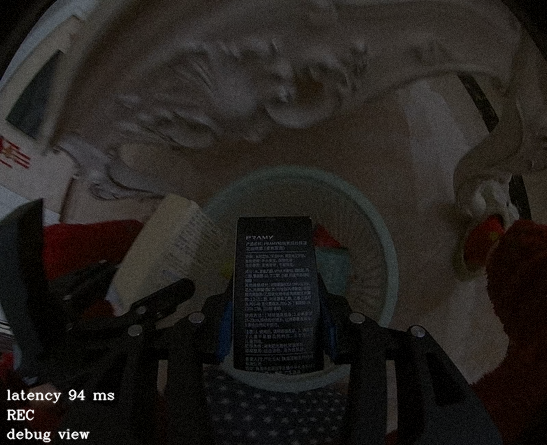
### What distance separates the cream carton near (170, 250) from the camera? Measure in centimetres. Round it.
Approximately 13 centimetres.

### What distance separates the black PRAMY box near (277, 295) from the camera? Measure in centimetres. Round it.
Maybe 9 centimetres.

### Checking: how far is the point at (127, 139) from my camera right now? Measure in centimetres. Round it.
The depth is 23 centimetres.

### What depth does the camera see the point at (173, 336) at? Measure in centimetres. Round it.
Roughly 6 centimetres from the viewpoint.

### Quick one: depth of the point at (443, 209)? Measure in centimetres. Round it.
35 centimetres or so.

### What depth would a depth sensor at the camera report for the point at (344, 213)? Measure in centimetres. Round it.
Its depth is about 24 centimetres.

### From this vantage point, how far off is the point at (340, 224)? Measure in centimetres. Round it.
Looks like 28 centimetres.

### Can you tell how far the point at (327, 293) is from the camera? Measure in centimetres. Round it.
About 10 centimetres.

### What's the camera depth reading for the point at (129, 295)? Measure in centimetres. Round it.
About 12 centimetres.

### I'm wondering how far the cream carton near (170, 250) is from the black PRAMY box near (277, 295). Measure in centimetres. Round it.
Around 8 centimetres.

